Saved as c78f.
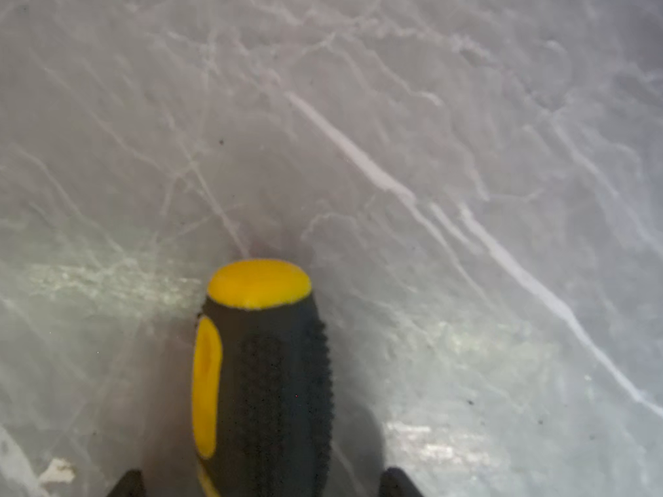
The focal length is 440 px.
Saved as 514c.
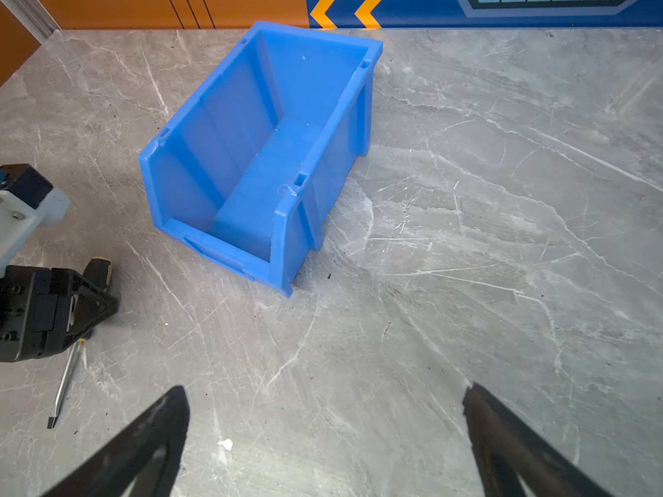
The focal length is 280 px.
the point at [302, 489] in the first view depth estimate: 2.9in
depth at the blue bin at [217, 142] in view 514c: 12.0in
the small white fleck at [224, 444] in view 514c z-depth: 9.7in
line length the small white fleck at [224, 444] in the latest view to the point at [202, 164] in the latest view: 10.0in
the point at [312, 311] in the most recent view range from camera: 11.3in
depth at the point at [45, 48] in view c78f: 3.1in
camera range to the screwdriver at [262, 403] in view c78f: 2.7in
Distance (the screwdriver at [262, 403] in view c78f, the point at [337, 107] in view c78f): 2.1in
